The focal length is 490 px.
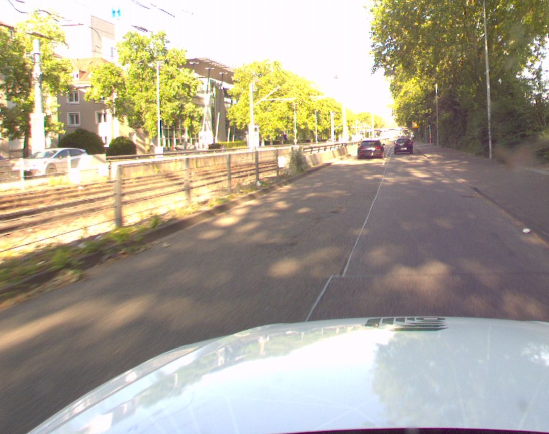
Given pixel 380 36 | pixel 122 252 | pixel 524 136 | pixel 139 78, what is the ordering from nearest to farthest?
pixel 122 252 < pixel 524 136 < pixel 380 36 < pixel 139 78

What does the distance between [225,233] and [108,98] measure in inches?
2631

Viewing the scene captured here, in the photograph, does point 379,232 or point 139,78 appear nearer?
point 379,232

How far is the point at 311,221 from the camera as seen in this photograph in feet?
30.8

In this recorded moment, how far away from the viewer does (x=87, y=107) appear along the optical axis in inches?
2805

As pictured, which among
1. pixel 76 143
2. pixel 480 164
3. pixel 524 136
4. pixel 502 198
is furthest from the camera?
pixel 76 143

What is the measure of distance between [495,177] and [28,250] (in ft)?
45.0

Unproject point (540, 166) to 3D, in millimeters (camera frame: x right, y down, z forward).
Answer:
(10424, -1771, 17341)

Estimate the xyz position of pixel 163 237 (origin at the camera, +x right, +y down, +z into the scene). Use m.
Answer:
(-1.63, 0.26, 8.67)

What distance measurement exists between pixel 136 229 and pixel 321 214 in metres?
3.35

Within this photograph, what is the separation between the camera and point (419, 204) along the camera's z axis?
11.0m

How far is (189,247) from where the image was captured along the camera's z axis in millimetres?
7656

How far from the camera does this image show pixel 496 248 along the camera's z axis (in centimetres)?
634

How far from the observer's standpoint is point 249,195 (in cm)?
1322

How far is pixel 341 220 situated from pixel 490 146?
725 inches

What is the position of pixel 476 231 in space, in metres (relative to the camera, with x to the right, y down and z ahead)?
(3.29, 0.29, 7.56)

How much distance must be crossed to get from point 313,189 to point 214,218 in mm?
5421

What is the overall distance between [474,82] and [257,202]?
855 inches

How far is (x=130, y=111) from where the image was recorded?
217 feet

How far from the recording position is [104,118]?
77650 mm

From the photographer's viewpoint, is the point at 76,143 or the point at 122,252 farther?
the point at 76,143

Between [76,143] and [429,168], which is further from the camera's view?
[76,143]

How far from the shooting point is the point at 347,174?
68.9ft
